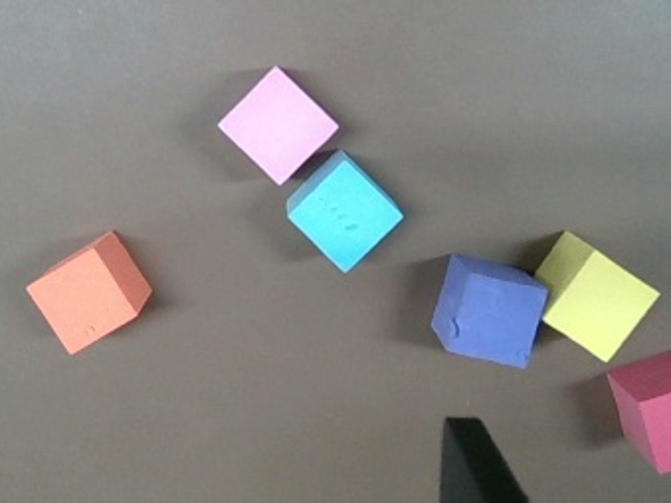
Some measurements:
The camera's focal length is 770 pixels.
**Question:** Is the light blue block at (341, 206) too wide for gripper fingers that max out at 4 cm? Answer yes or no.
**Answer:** Yes

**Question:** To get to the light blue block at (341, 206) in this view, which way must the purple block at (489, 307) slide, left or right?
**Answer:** Left

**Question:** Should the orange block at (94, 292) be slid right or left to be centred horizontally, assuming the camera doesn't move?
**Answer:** Right

